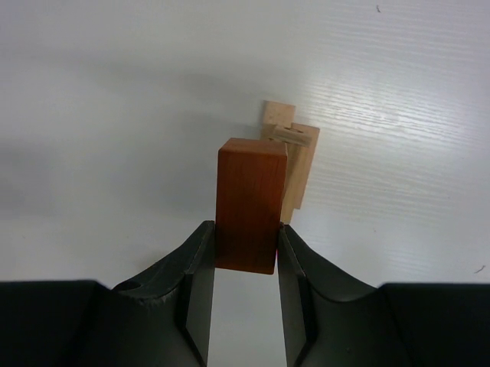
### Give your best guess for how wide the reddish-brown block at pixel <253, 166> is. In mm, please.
around 29 millimeters

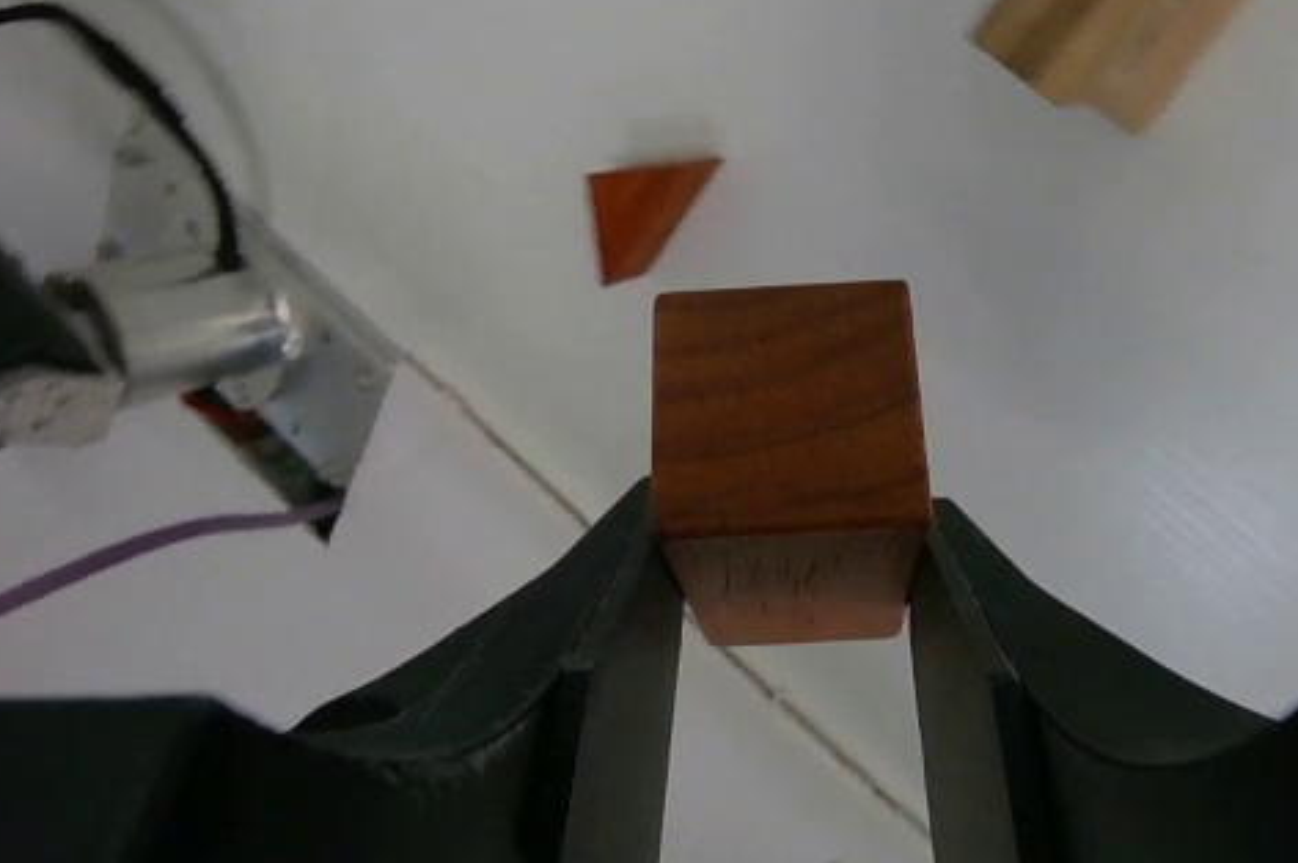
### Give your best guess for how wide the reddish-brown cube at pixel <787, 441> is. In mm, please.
around 30 millimeters

